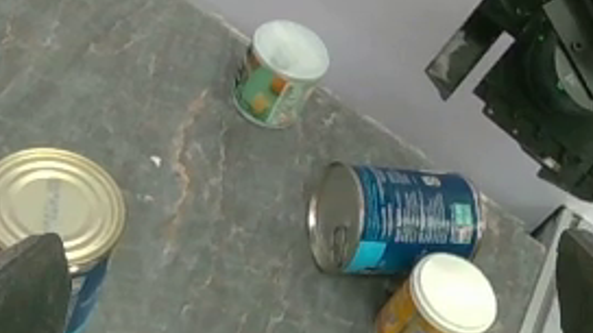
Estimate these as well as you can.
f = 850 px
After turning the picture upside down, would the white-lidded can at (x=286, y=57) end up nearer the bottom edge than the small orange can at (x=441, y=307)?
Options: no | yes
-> yes
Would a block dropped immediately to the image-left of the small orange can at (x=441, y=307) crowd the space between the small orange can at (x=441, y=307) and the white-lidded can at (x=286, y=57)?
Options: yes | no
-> yes
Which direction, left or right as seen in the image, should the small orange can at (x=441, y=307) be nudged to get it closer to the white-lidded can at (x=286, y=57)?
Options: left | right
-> left
